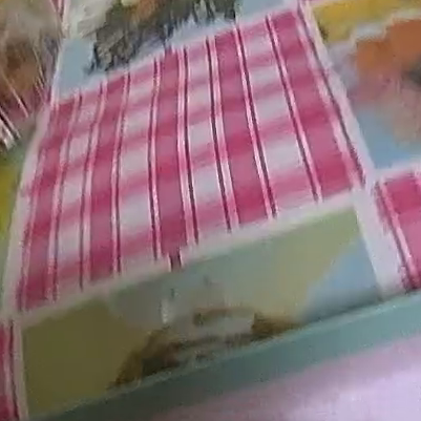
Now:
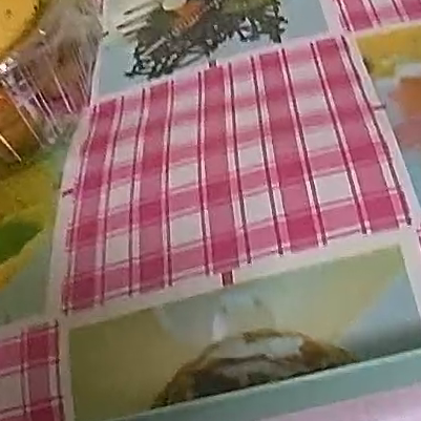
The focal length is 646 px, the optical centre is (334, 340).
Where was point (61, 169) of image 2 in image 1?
[20, 170]
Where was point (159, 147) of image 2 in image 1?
[112, 137]
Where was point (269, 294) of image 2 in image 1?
[218, 271]
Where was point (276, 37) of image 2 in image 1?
[231, 15]
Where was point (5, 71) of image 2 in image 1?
out of view
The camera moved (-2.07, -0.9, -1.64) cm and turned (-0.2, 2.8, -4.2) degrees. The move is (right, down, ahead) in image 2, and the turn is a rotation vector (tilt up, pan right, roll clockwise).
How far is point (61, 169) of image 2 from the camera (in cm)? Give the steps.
In image 1: (20, 170)
Lens distortion: too large to triangulate
Estimated depth ~ 24.7 cm
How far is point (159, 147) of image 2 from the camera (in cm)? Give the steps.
In image 1: (112, 137)
Lens distortion: too large to triangulate
Estimated depth ~ 24.0 cm
